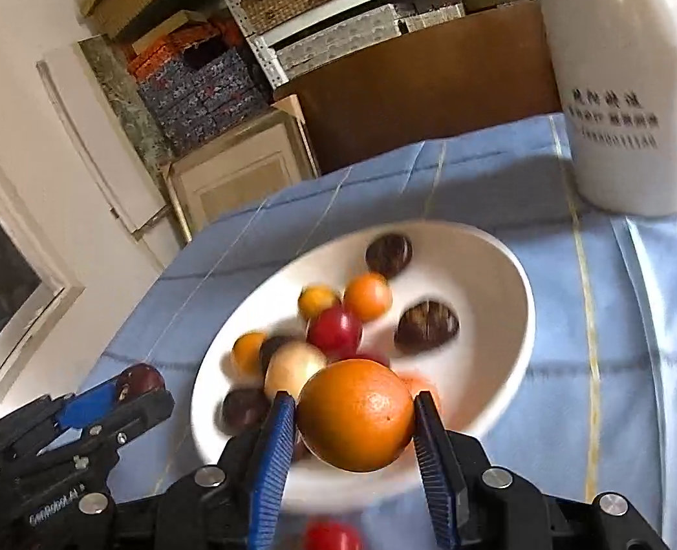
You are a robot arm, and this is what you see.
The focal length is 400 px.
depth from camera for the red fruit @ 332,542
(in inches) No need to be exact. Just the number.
7
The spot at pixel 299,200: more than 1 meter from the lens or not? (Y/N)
N
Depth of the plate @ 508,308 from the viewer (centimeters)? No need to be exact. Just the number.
24
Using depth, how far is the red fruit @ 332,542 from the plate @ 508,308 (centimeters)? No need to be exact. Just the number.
17
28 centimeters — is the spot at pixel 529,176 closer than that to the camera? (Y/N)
N
